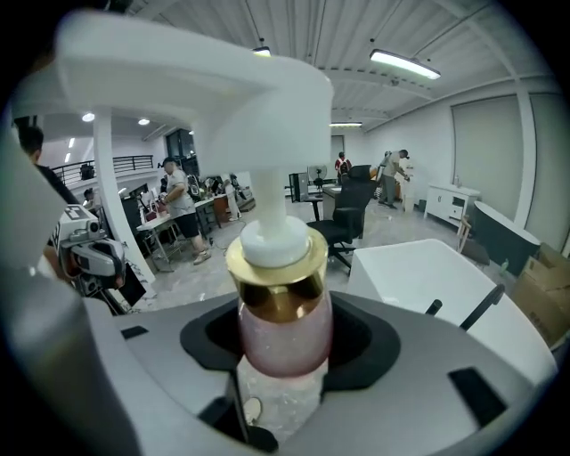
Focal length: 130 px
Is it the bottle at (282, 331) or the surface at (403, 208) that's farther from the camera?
surface at (403, 208)

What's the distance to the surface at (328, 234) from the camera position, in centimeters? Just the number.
127.2

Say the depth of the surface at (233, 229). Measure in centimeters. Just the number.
300.7

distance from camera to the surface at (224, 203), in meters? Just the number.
3.530

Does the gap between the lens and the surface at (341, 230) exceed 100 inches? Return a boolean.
false

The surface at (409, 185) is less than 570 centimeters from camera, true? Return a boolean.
true

